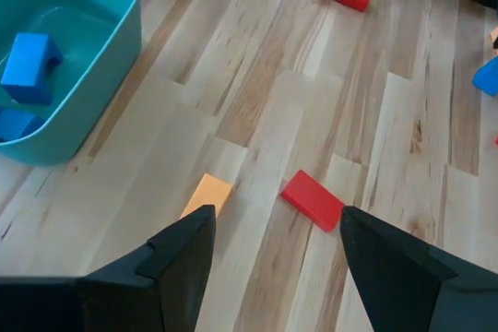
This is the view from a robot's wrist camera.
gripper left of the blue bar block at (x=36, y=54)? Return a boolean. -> false
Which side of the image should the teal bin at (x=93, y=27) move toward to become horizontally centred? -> right
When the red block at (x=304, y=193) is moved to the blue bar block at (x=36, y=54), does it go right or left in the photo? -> left
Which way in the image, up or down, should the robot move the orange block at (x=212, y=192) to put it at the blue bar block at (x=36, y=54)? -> up
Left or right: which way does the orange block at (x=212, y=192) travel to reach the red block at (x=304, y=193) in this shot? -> right
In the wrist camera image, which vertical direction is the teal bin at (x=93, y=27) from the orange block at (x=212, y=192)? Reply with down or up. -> up
